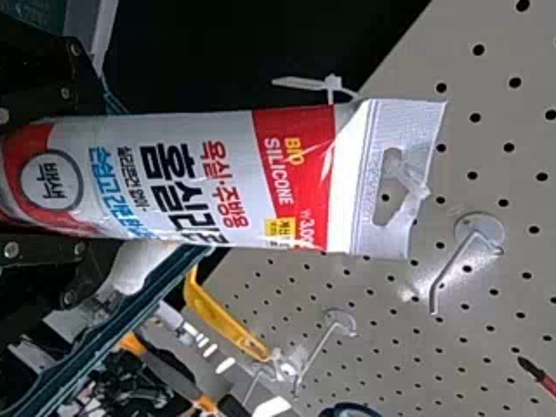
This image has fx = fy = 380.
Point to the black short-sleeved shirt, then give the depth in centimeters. No black short-sleeved shirt in view, so I can't say.
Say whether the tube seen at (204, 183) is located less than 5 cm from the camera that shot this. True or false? false
